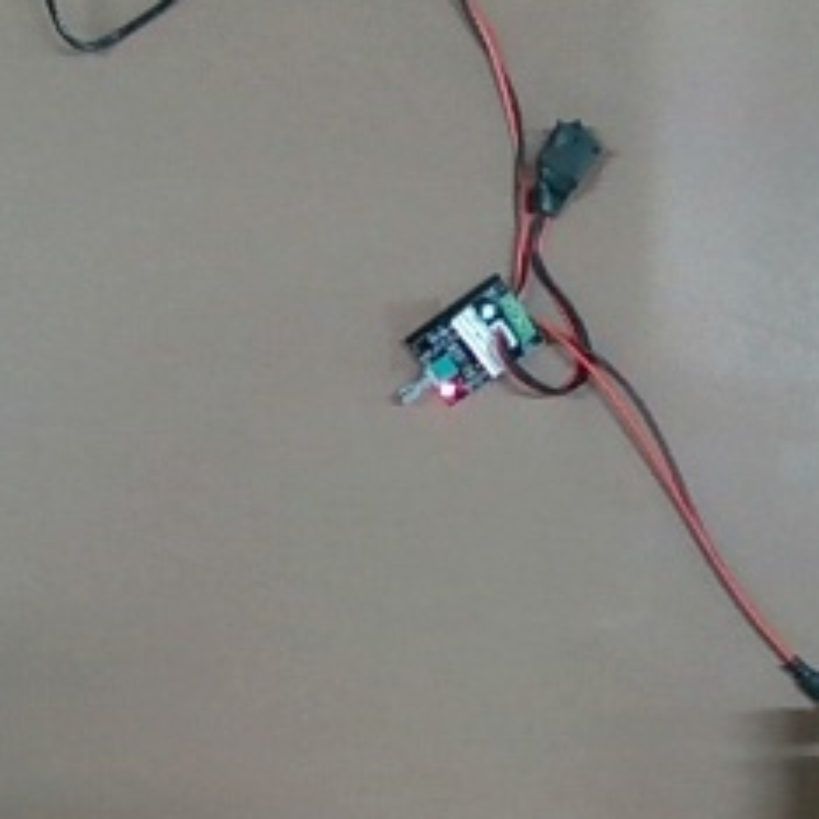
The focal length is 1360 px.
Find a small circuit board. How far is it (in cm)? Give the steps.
Location: (484, 330)
Opposite edges: (400, 394), (520, 309)
Size in the image = sqrt((520 - 400)^2 + (394 - 309)^2) = 147 px
Actual size ≈ 6.3 cm
Depth = focal length * actual size / size in the image = 1360 * 6.3 / 147 = 58.3 cm
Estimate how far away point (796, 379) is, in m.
0.595
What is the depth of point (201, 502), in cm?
59.3
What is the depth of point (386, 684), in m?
0.605
